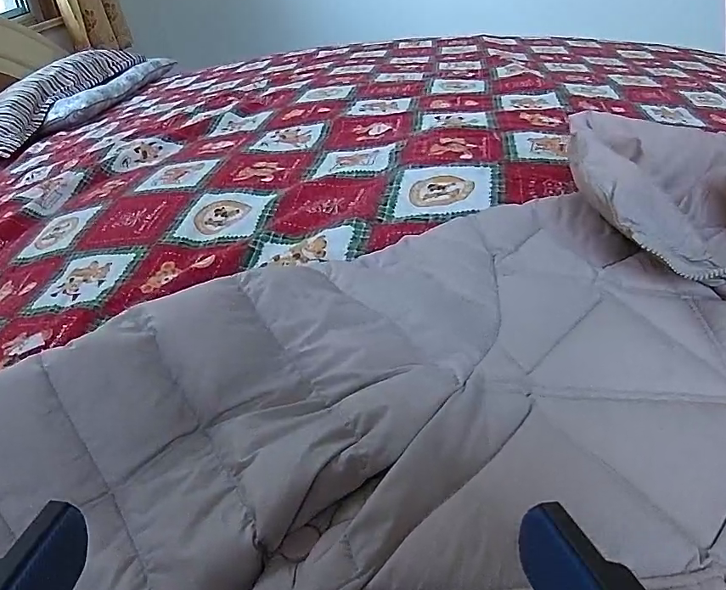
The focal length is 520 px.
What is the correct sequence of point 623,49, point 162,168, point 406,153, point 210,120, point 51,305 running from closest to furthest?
1. point 51,305
2. point 406,153
3. point 162,168
4. point 210,120
5. point 623,49

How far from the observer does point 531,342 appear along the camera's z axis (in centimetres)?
22.2

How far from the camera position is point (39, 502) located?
0.167m

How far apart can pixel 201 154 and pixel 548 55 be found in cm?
71.6

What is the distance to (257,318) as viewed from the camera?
22.2cm

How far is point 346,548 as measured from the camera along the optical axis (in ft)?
0.484

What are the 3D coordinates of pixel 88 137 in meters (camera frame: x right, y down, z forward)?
(-0.514, -0.319, 0.876)

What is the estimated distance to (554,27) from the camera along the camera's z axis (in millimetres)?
1821

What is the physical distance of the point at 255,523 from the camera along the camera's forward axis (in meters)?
0.157

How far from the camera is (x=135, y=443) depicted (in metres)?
0.188

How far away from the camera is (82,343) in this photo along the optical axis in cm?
19.3

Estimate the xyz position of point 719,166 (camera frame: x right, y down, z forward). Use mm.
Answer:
(258, -99, 306)

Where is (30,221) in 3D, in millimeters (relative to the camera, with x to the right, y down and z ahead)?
(-385, -97, 521)

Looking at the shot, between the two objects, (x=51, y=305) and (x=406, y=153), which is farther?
(x=406, y=153)

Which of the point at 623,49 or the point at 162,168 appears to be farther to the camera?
the point at 623,49

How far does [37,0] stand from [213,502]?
1998mm

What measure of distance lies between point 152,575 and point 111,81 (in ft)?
4.398

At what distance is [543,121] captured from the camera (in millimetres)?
529

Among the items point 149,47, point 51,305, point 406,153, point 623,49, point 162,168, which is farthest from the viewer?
point 149,47

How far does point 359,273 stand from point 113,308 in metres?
0.201

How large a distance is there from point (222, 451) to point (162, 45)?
2415 mm

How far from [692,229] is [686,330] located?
0.062 meters

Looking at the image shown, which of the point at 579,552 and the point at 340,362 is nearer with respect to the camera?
the point at 579,552
